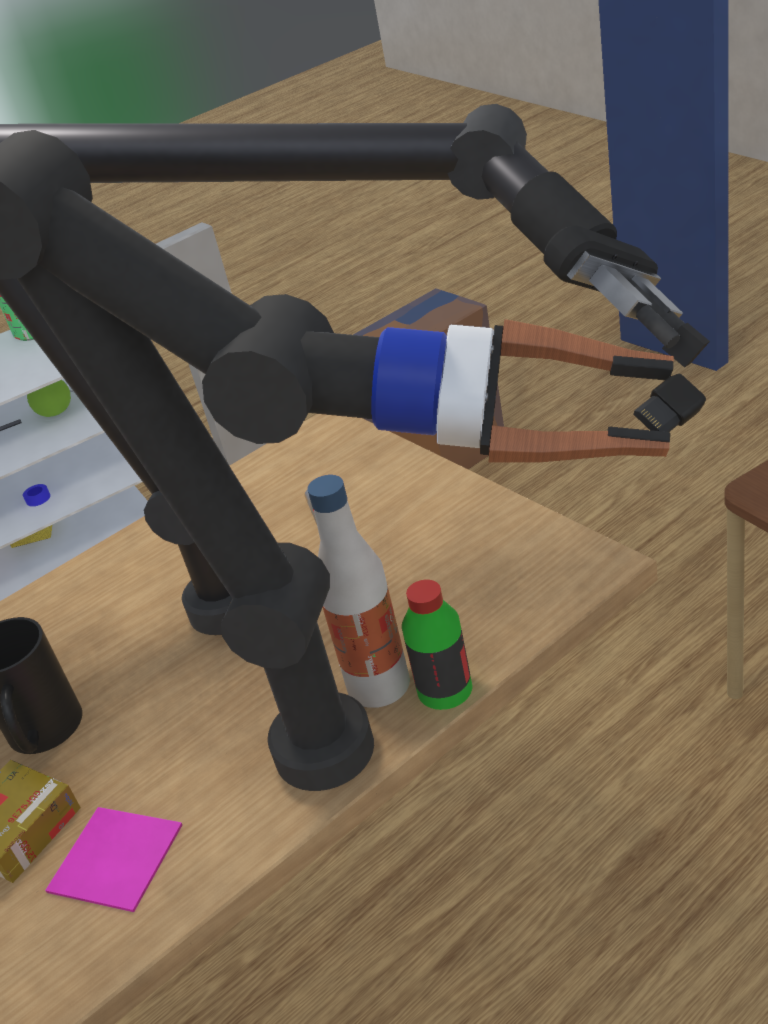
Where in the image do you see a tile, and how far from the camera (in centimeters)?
[114, 859], 92.1 centimeters

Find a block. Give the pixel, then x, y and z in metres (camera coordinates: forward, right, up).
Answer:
(687, 345), at (0.833, 0.229, 0.126)

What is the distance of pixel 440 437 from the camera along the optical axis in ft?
2.26

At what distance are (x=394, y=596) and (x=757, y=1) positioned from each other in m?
3.31

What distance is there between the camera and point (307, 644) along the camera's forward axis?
84.6cm

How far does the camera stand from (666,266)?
9.273ft

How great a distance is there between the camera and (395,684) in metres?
1.00

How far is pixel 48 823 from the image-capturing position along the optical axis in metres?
0.95

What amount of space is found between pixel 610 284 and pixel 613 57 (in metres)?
2.03

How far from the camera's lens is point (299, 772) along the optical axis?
36.51 inches

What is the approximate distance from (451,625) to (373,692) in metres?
0.11

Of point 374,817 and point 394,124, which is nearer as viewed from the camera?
point 394,124

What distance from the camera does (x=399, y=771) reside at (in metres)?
0.95

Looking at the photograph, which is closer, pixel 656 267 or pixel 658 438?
pixel 658 438

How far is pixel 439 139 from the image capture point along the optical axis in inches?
36.84

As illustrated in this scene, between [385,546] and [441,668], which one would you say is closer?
[441,668]

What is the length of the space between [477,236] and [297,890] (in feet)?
8.56

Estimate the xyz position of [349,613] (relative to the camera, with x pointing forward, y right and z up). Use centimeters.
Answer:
(94.0, -2.9, -8.7)

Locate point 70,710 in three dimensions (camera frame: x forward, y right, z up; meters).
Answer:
(1.049, -0.298, -0.189)
